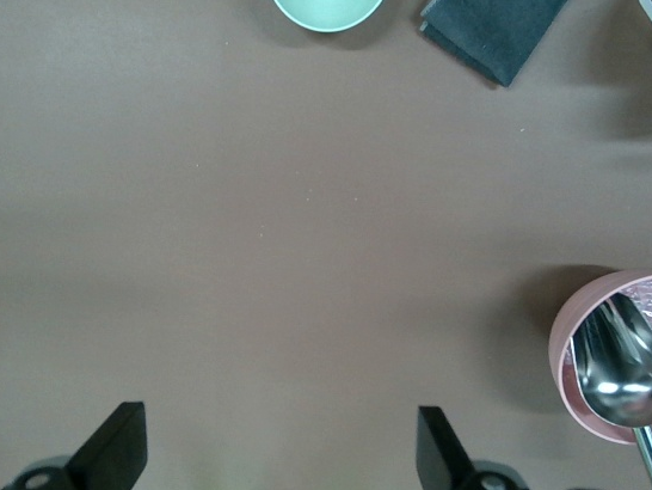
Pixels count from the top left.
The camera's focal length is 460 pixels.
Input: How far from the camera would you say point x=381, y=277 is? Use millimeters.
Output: About 550 millimeters
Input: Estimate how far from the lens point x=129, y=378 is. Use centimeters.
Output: About 59.1 centimeters
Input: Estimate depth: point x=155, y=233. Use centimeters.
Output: About 54.0 centimeters
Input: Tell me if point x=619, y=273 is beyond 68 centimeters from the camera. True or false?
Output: False
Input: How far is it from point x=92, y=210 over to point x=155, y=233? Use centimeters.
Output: About 7.8 centimeters
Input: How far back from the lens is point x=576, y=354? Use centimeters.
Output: About 50.6 centimeters
